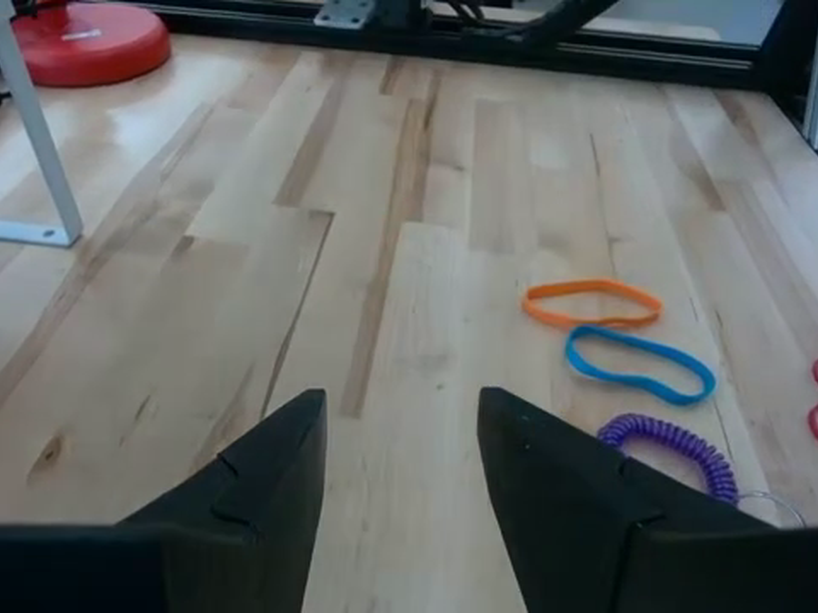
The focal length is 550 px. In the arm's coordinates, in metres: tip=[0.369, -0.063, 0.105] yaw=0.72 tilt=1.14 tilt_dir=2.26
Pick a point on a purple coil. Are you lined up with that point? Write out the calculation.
Purple coil: at (633, 424)
Going straight down, the gripper lands at: (369, 608)
Gap right in the image ~ 0.121 m
Gap up in the image ~ 0.076 m
Image right, in the arm's axes = (cos(yaw), sin(yaw)) = (cos(0.72), sin(0.72)) = (0.752, 0.659)
Image up, in the arm's axes = (-sin(yaw), cos(yaw)) = (-0.659, 0.752)
Move = gap right * image right + gap up * image up = 0.121 * (0.752, 0.659) + 0.076 * (-0.659, 0.752) = (0.041, 0.137) m
Target = tip + move = (0.369, -0.063) + (0.041, 0.137) = (0.410, 0.074) m
Distance to move = sqrt(0.041**2 + 0.137**2) = 0.143 m
Lined up (within 0.02 m)? 0.143 >= 0.02, so no
